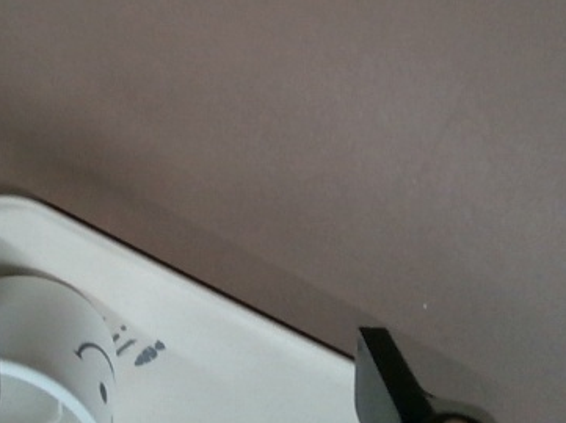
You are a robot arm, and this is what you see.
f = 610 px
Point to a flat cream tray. (226, 351)
